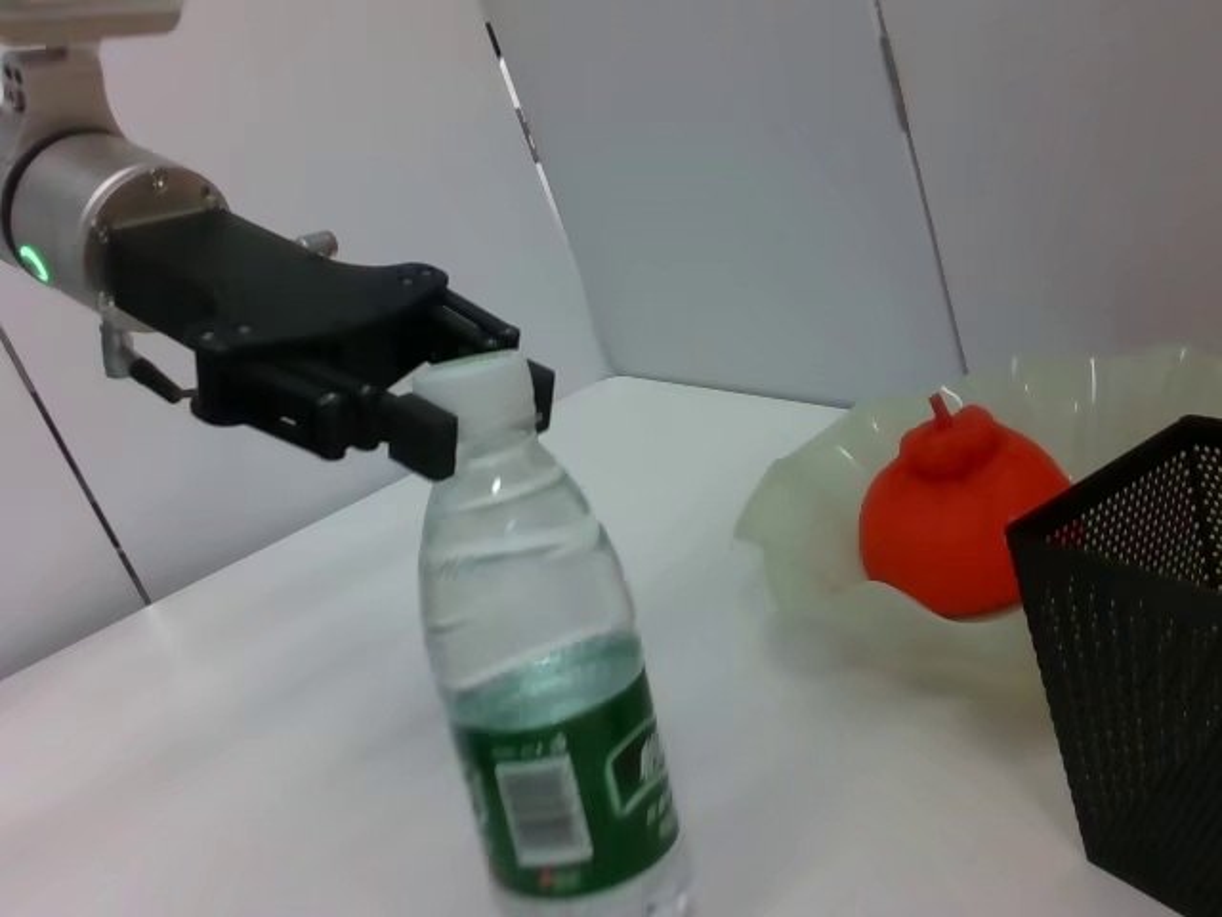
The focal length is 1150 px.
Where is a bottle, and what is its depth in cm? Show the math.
Position in the image: (531, 640)
Edges: (433, 667), (633, 624)
Span in pixels = sqrt((633 - 433)^2 + (667 - 624)^2) = 205 px
Physical span ≈ 5.4 cm
Depth = focal length * physical span / span in pixels = 1150 * 5.4 / 205 = 30.3 cm
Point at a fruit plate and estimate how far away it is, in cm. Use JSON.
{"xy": [1089, 409], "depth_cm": 52.0}
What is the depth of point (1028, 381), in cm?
53.9
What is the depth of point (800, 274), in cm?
70.3
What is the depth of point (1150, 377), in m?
0.499
